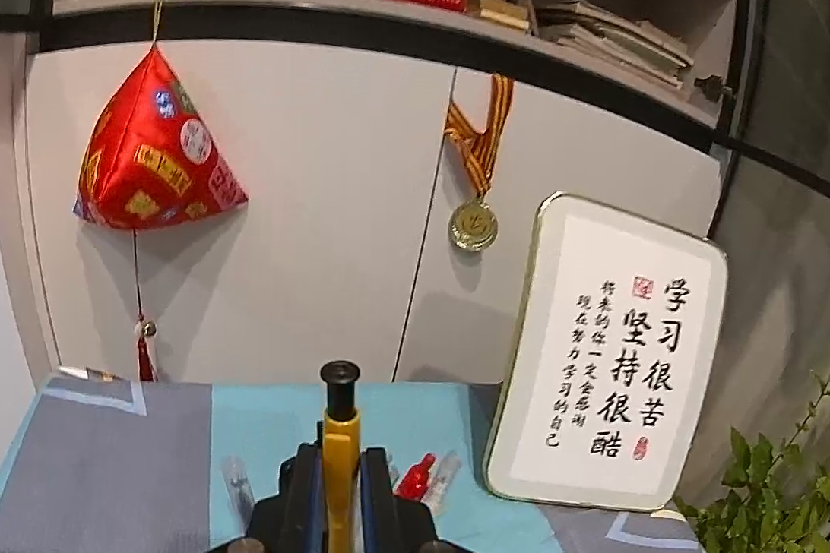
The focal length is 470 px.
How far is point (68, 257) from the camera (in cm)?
53.2
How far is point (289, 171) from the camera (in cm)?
52.1
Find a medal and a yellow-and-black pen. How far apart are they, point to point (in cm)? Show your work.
Medal: at (473, 222), depth ≈ 57.3 cm
Yellow-and-black pen: at (343, 421), depth ≈ 11.6 cm
Gap across the image ≈ 24.0 cm
Depth gap = 57.3 - 11.6 = 45.7 cm
Distance = sqrt(gap across the image^2 + depth gap^2) = sqrt(24.0^2 + 45.7^2) = 51.6 cm
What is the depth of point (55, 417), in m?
0.346
